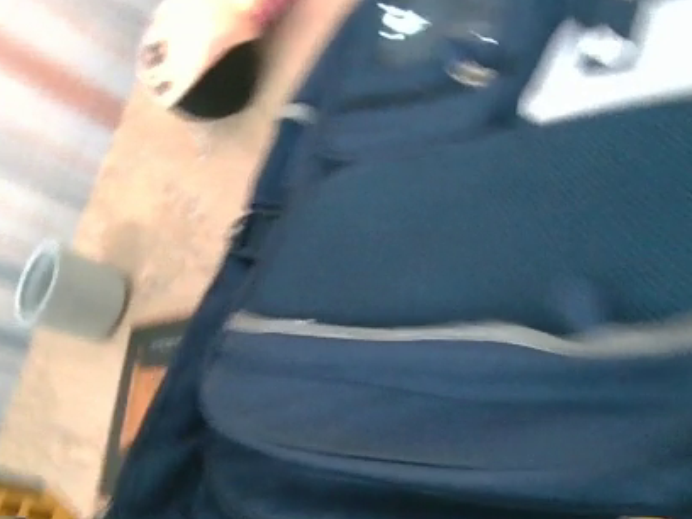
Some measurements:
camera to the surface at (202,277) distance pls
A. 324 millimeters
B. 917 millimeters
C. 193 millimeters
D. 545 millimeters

D

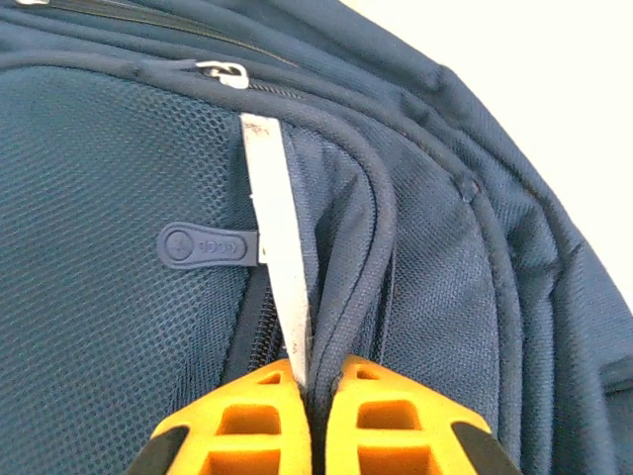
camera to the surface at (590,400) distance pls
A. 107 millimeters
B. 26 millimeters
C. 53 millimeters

A

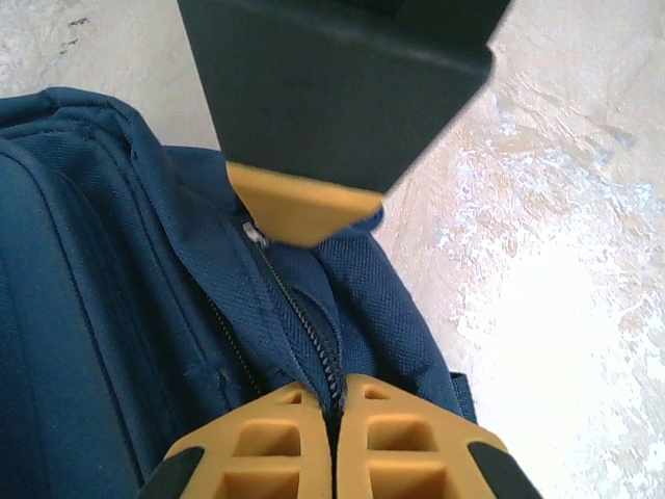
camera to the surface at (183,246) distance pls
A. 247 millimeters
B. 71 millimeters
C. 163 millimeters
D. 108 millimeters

D

